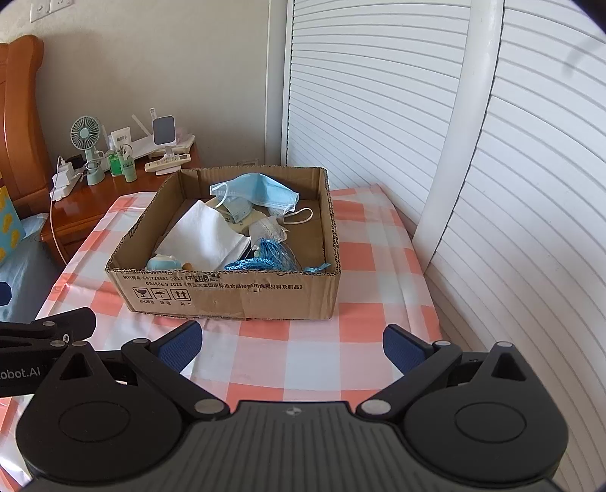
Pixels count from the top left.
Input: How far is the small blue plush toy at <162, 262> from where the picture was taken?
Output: 29.6cm.
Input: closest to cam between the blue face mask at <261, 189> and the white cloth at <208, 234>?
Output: The white cloth.
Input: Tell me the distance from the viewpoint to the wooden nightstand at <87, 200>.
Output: 61.0cm.
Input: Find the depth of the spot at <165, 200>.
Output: 40.2cm.
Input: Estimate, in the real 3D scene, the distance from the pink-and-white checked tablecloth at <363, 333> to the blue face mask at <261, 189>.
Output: 27.3cm.
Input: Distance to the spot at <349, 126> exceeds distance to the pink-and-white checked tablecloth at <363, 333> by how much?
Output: 29.7cm.
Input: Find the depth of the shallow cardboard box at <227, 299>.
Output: 28.4cm.
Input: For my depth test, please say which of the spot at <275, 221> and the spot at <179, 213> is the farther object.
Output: The spot at <179, 213>.
